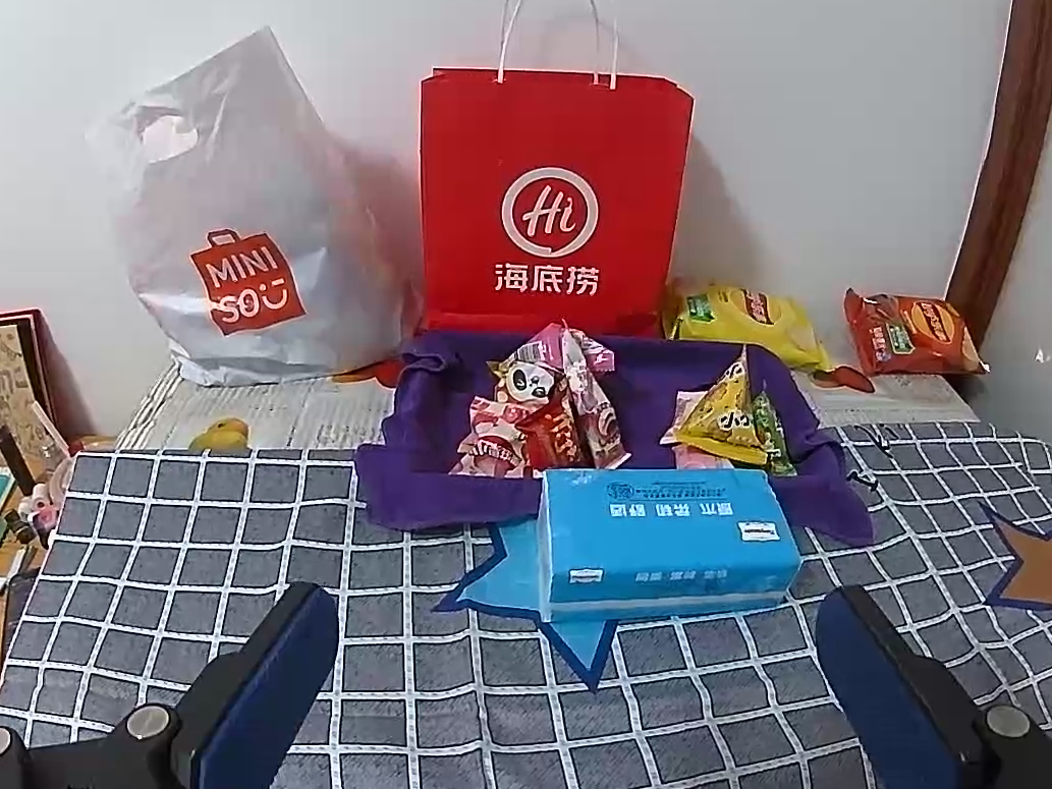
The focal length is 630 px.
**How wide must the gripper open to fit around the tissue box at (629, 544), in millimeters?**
93 mm.

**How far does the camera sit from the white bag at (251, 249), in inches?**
18.1 in.

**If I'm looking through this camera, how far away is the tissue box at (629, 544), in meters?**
0.356 m.

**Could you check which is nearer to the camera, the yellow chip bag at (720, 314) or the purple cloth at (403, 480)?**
The purple cloth.

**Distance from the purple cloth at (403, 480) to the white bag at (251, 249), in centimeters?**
24.5 cm.

